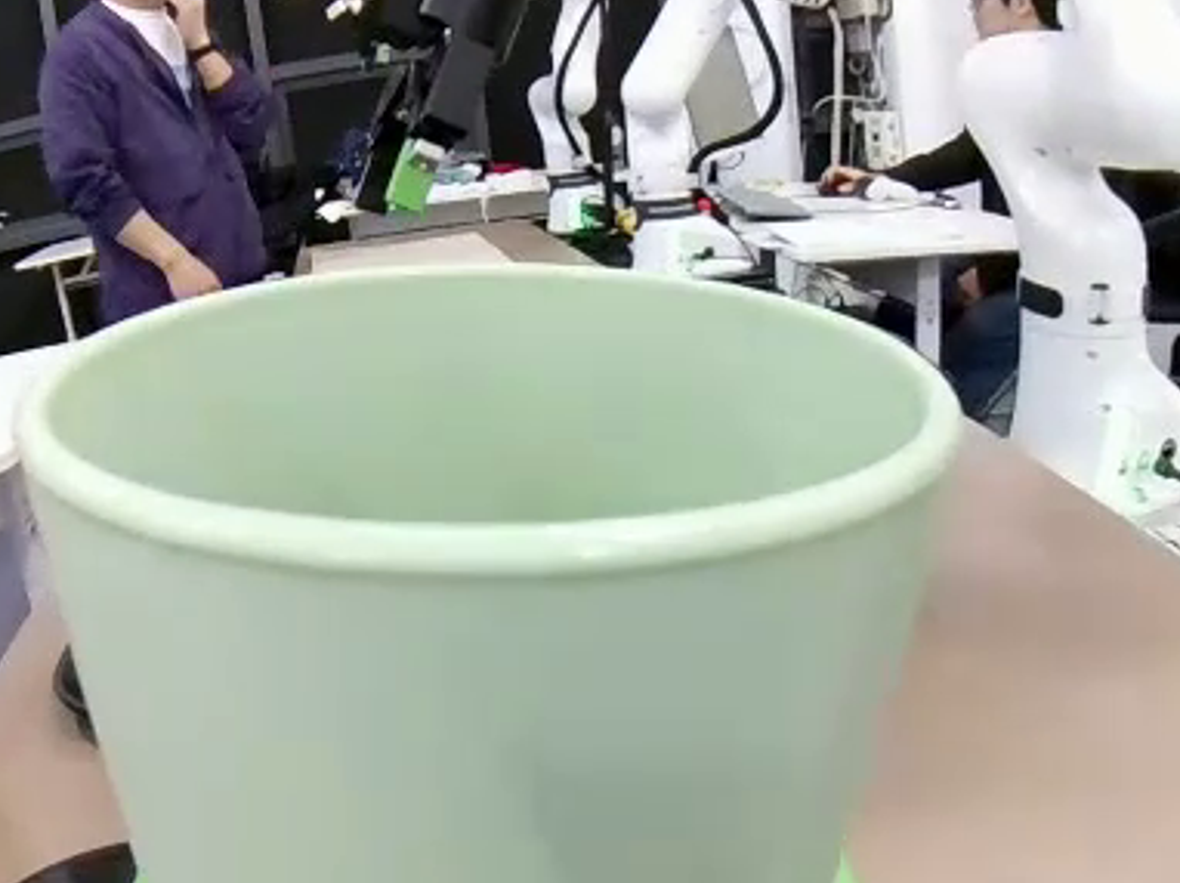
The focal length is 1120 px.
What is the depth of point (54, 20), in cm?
387.7
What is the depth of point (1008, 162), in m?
0.811
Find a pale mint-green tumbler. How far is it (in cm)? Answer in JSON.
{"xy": [489, 591], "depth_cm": 6.5}
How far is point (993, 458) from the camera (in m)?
0.632
